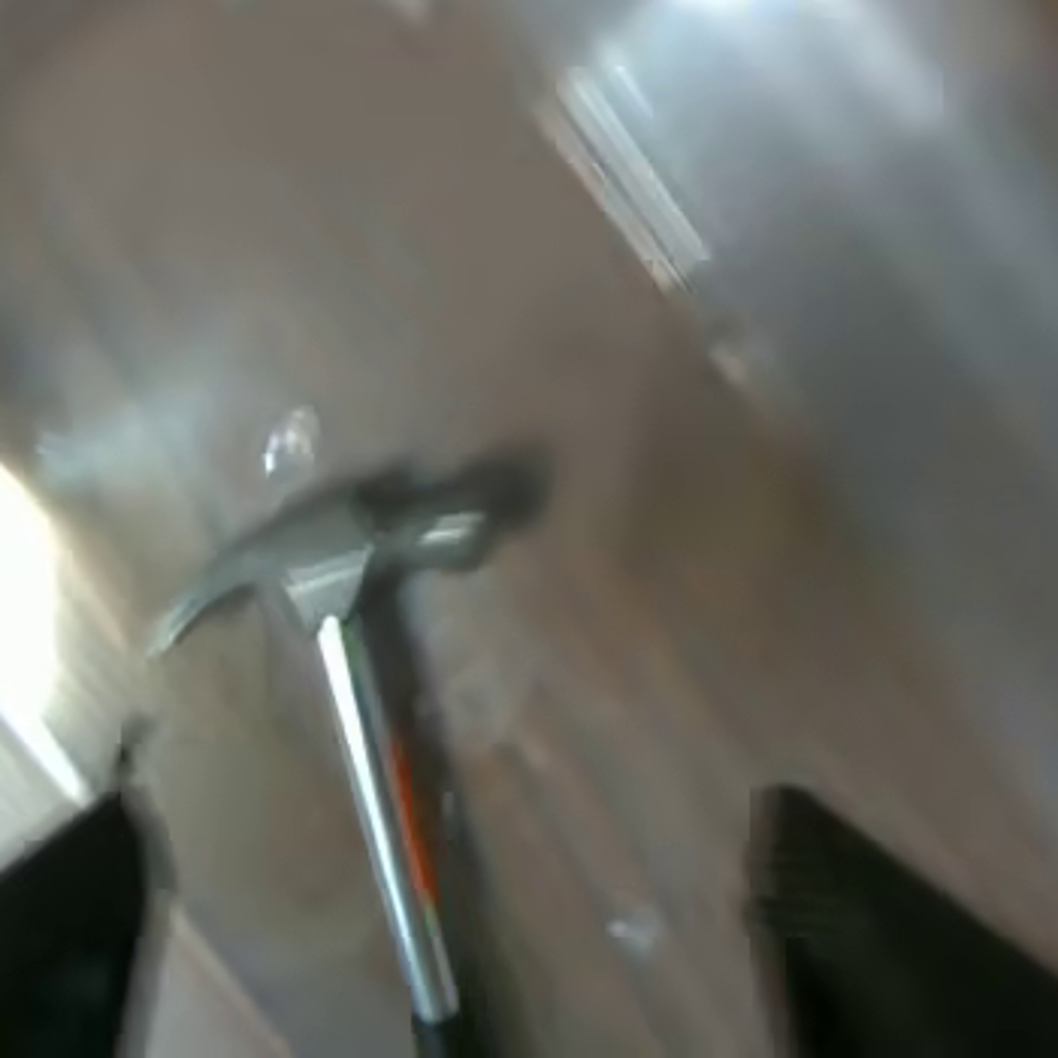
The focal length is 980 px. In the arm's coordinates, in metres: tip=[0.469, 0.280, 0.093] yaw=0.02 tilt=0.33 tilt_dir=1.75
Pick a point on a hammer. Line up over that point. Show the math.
Hammer: at (382, 527)
Going straight down, the gripper lands at: (479, 639)
Error right in the picture ≈ -0.020 m
Error up in the picture ≈ 0.021 m
Picture right, in the arm's axes = (cos(yaw), sin(yaw)) = (cos(0.02), sin(0.02)) = (1.000, 0.020)
Picture up, in the arm's axes = (-sin(yaw), cos(yaw)) = (-0.020, 1.000)
Move = error right × picture right + error up × picture up = -0.020 × (1.000, 0.020) + 0.021 × (-0.020, 1.000) = (-0.020, 0.021) m
Target = tip + move = (0.469, 0.280) + (-0.020, 0.021) = (0.449, 0.301) m
Distance to move = √((-0.020)² + 0.021²) = 0.029 m
Lined up before the move (within 0.02 m)? 0.029 ≥ 0.02, so no
